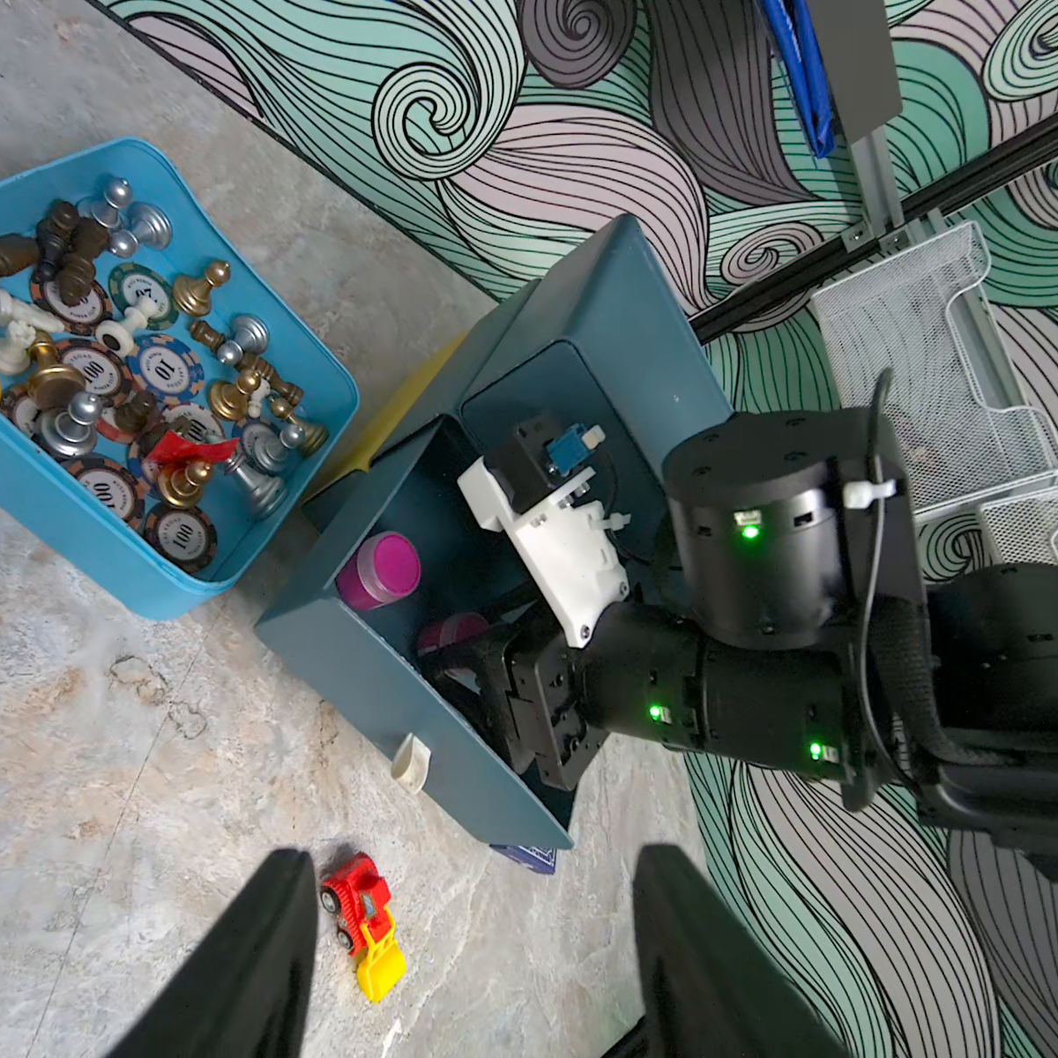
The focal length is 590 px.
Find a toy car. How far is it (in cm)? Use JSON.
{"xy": [353, 890], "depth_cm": 33.5}
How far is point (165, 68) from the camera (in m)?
0.433
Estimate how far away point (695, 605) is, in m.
0.224
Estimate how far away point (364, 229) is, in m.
0.555
